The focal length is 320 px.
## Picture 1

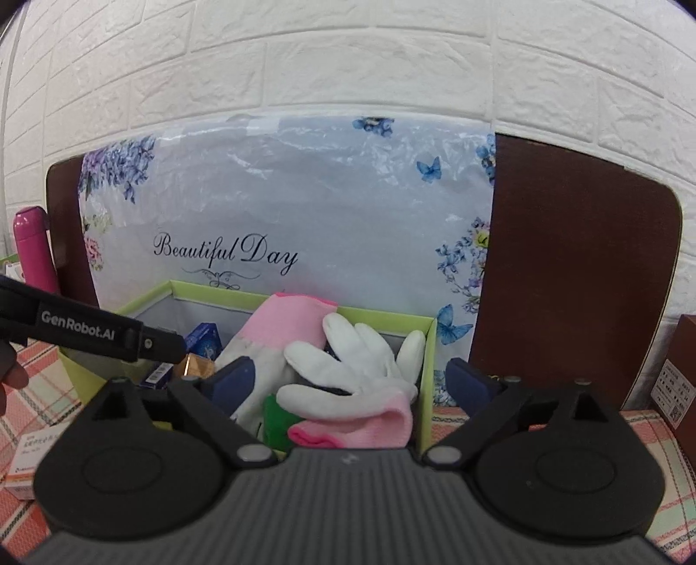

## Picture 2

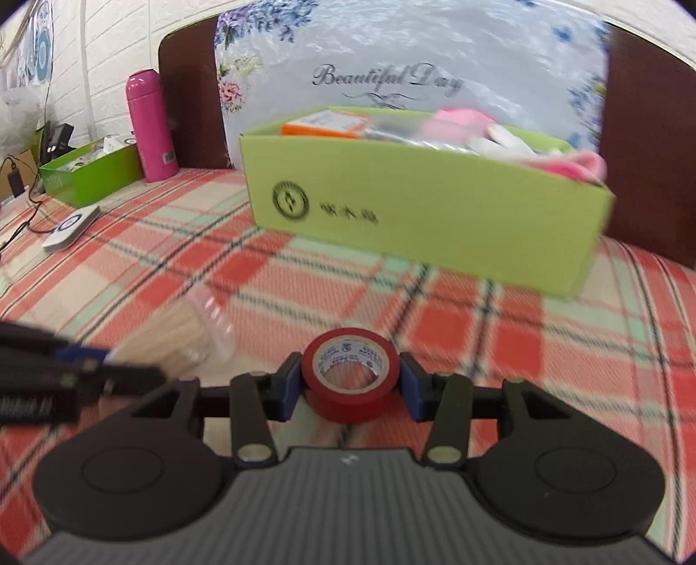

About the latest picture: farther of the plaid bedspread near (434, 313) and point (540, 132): point (540, 132)
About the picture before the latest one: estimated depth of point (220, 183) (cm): 27
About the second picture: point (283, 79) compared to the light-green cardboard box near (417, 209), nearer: light-green cardboard box near (417, 209)
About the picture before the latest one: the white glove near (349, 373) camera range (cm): 21
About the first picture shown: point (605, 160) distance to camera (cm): 19
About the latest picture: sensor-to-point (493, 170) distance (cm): 17
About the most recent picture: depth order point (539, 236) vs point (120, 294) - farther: point (120, 294)
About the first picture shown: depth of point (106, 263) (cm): 34
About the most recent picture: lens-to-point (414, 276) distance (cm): 23
